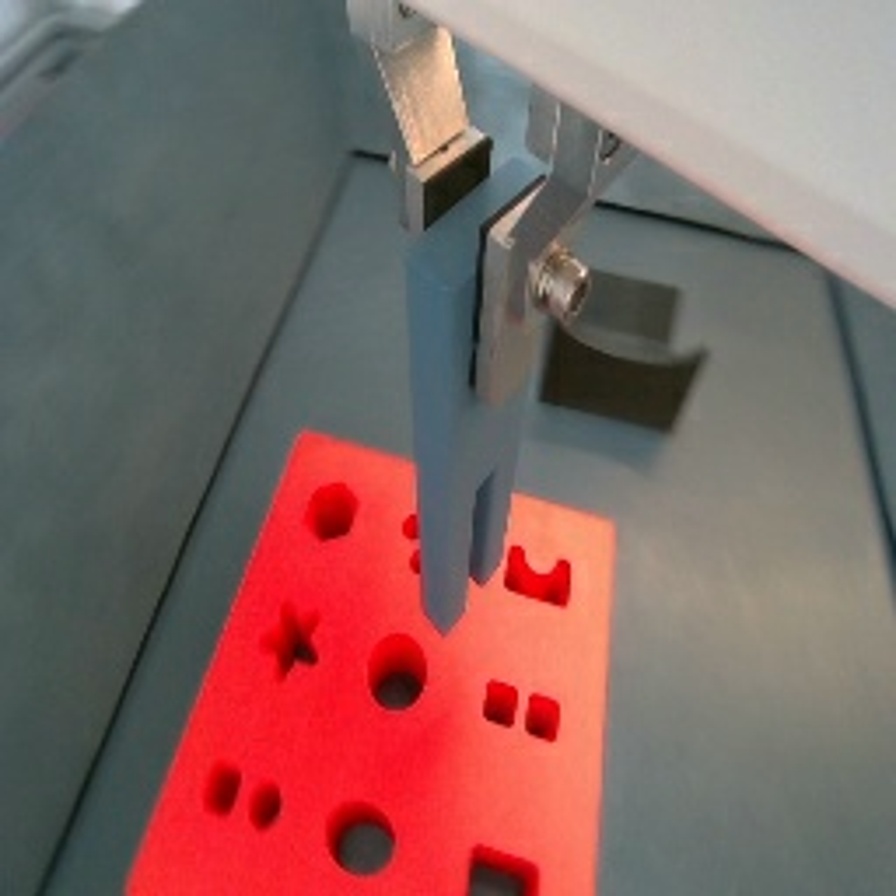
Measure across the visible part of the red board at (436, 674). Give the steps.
Physical span ≈ 22.8 cm
Opposite edges: (214, 664), (603, 682)
Span in pixels = √((603 − 214)² + (682 − 664)²) = 389 px
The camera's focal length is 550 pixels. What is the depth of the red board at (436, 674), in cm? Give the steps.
Depth = focal length × physical span / span in pixels = 550 × 22.8 / 389 = 32.2 cm
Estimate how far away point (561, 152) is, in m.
0.10
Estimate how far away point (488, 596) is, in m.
0.34
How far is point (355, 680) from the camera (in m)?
0.32
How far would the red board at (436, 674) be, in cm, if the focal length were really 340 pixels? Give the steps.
Depth = focal length × physical span / span in pixels = 340 × 22.8 / 389 = 19.9 cm
